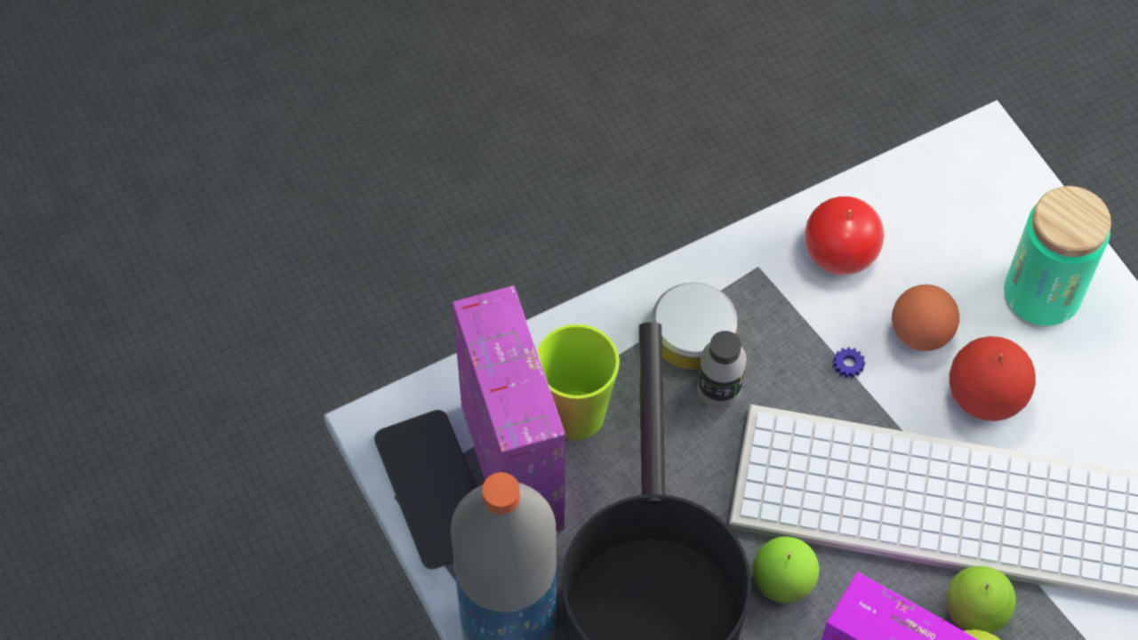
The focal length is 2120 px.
The estimated depth of the gear near column 850, row 356 from the camera is 6.9 feet.
Of the bottle near column 505, row 562 and the surface at column 303, row 246, the more distant from the viewpoint is the surface at column 303, row 246.
The surface at column 610, row 316 sits 7.0 feet from the camera.
The Euclidean distance from the surface at column 1051, row 234 to the bottle near column 505, row 562 measures 2.1 feet.
In camera coordinates, the box near column 508, row 396 has a depth of 6.1 feet.
